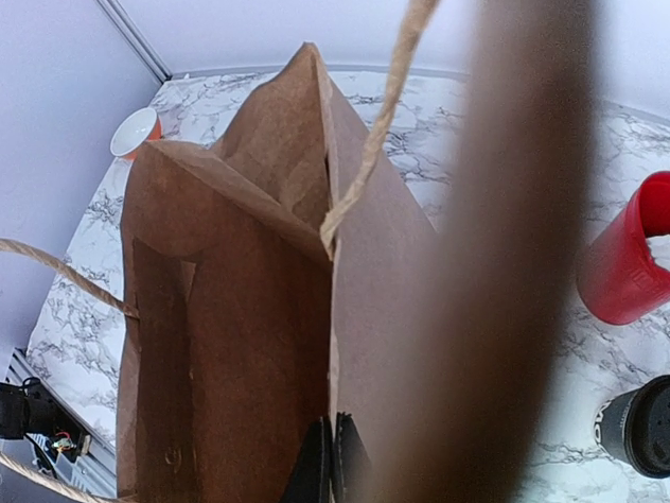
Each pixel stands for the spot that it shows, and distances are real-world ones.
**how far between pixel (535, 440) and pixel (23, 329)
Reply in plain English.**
I get 89.4 cm.

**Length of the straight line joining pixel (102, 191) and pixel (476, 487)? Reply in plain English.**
It comes to 80.3 cm.

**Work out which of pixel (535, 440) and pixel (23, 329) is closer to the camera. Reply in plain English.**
That would be pixel (535, 440).

